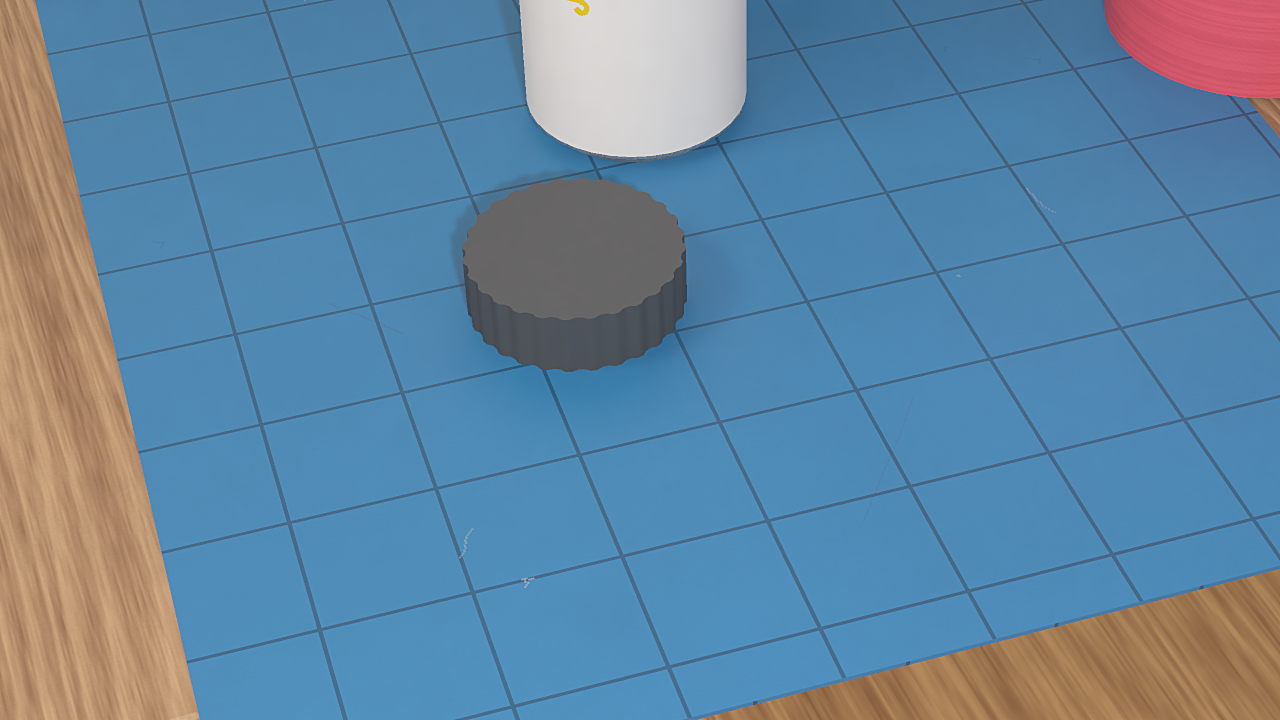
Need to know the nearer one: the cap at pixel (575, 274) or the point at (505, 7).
The cap at pixel (575, 274) is in front.
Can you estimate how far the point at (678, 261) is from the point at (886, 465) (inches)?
It's about 3.2 in.
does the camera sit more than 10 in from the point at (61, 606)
Yes
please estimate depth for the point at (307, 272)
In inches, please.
It's 27.7 in away.
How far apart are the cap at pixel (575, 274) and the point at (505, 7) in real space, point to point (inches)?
Close to 6.2 in.
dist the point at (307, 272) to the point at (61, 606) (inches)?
5.2 in or so.
